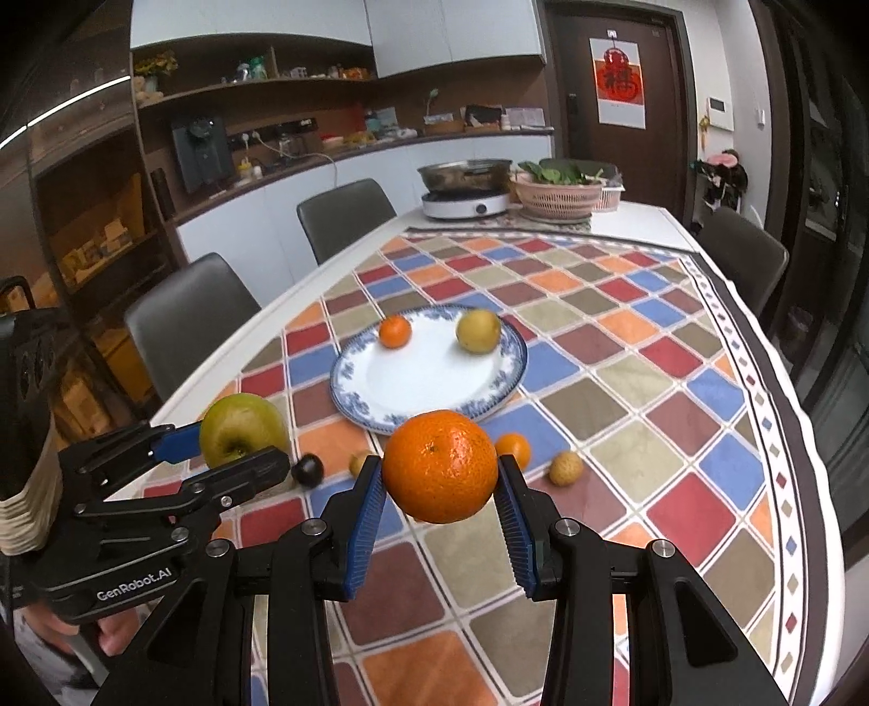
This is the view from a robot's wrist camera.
If tape were laid horizontally from the left edge of the picture, which would it reach only using more tape, the green apple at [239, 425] or the orange at [439, 466]? Answer: the orange
Which way should the green apple slide to get farther from the centre of the photo, right or left? Answer: left
